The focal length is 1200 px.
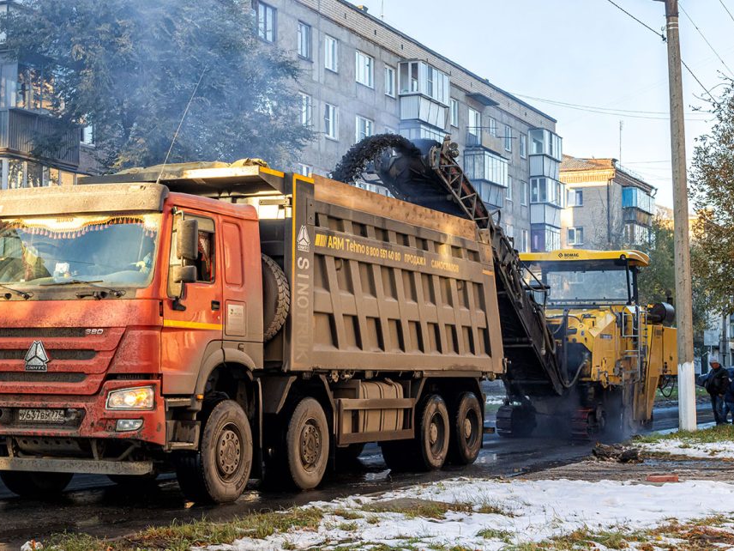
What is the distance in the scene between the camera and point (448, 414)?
1581 cm

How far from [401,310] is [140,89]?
14.8 m

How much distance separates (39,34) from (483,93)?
36399 mm

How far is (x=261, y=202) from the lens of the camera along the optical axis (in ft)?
40.3

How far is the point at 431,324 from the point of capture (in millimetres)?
15019

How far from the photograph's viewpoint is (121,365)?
10.1 metres

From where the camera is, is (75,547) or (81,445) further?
(81,445)

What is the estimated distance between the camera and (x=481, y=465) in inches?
636

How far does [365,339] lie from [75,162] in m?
21.9

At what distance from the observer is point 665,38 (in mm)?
20565

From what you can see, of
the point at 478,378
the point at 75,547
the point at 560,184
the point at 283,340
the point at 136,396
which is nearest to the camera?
the point at 75,547

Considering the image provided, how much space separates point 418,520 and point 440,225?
6.93 m

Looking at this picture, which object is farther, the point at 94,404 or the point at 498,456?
the point at 498,456

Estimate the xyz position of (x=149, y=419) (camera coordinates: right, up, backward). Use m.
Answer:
(-1.83, -1.21, -10.10)

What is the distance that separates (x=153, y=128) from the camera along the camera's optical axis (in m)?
26.7

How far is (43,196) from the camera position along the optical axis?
10994 mm

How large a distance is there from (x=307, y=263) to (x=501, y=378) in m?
7.94

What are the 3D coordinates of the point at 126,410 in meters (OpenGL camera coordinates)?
(-2.02, -1.14, -10.10)

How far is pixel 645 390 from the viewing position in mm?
22705

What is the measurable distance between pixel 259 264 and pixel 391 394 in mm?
3081

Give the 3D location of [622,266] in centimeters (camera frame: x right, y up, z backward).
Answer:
(469, 17, -2202)

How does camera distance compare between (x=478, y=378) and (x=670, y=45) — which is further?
(x=670, y=45)

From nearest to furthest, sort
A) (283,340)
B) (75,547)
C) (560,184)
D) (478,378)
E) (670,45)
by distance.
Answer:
(75,547), (283,340), (478,378), (670,45), (560,184)
